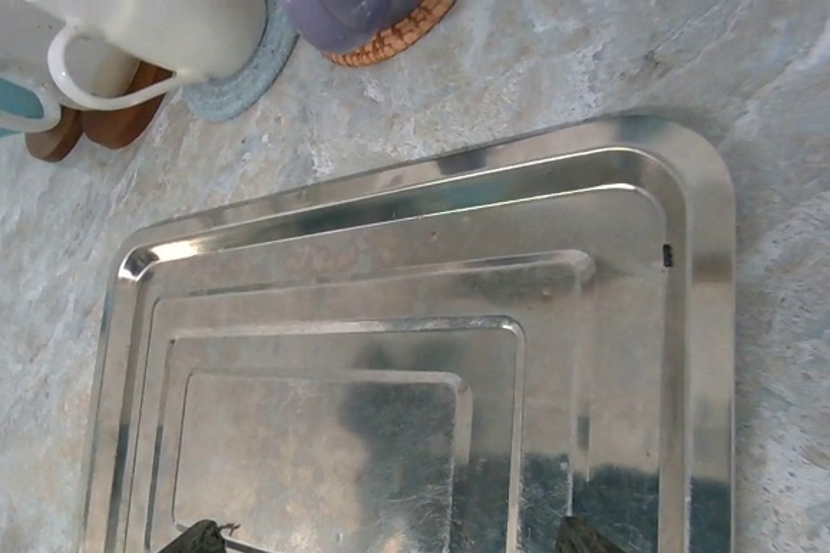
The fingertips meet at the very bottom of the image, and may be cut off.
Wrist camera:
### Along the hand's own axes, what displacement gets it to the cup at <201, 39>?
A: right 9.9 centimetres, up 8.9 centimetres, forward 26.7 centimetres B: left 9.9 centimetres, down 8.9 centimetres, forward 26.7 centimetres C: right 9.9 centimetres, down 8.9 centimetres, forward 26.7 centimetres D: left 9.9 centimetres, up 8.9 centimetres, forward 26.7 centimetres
D

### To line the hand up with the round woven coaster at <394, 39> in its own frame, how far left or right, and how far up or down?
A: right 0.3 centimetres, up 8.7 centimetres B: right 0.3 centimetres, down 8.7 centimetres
A

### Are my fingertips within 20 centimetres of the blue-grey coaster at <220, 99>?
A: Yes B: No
B

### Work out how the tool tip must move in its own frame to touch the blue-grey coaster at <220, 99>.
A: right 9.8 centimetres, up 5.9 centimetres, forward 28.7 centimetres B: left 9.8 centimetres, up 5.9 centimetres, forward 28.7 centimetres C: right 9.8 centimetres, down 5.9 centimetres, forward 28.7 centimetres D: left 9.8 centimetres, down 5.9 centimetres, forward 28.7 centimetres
B

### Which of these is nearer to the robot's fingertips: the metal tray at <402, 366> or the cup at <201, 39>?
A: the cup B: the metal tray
B

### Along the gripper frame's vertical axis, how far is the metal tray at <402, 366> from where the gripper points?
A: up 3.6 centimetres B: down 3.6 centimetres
B

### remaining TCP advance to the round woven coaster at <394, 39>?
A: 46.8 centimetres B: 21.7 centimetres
B

